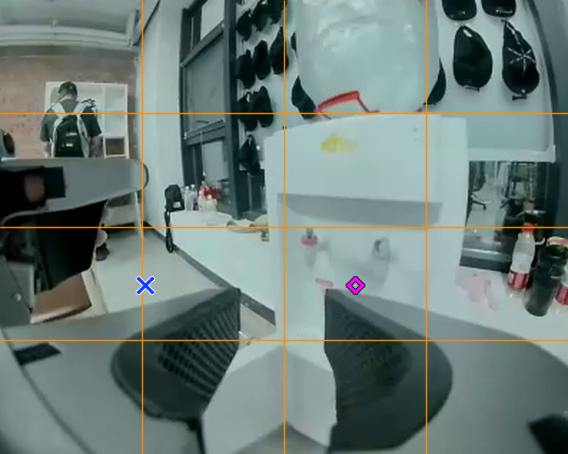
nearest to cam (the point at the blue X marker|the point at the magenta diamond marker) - the point at the magenta diamond marker
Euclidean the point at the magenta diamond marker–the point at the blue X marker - 155 cm
